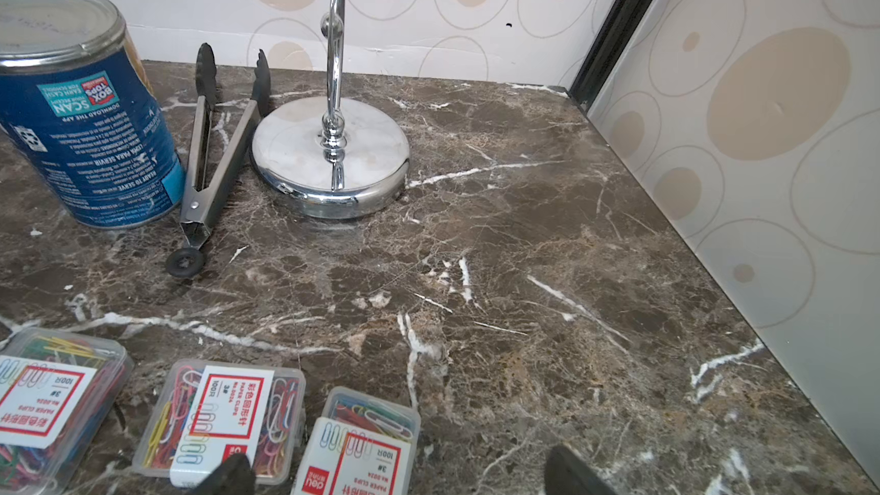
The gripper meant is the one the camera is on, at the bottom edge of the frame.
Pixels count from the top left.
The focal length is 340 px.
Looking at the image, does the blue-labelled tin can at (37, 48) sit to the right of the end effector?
no

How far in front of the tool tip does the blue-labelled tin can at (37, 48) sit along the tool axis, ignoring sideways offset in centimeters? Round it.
About 14 cm along the axis.

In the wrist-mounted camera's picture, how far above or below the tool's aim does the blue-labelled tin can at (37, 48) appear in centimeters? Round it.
A correction of 11 cm up.

